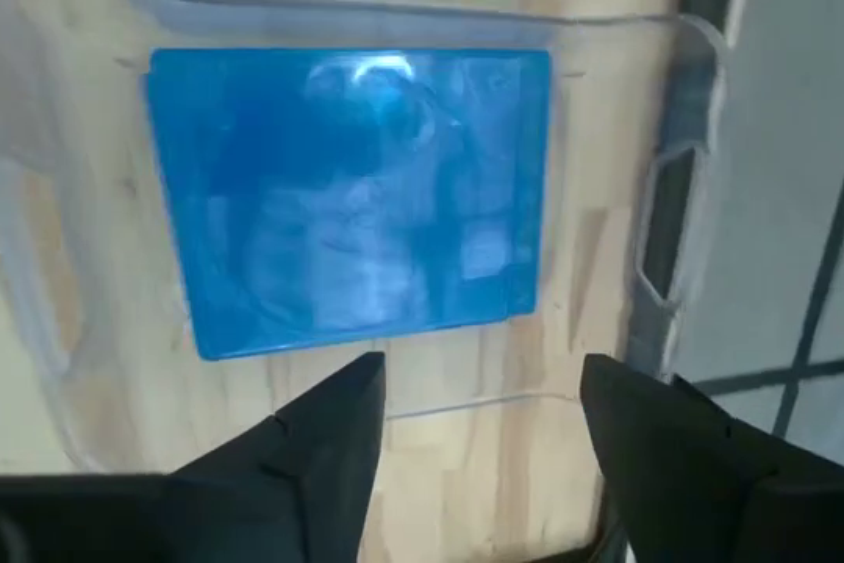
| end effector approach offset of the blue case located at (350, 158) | 14.3 centimetres. |
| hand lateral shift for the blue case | Left: 5.2 centimetres. |
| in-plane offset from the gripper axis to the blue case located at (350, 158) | Left: 5.2 centimetres, then up: 2.8 centimetres. |
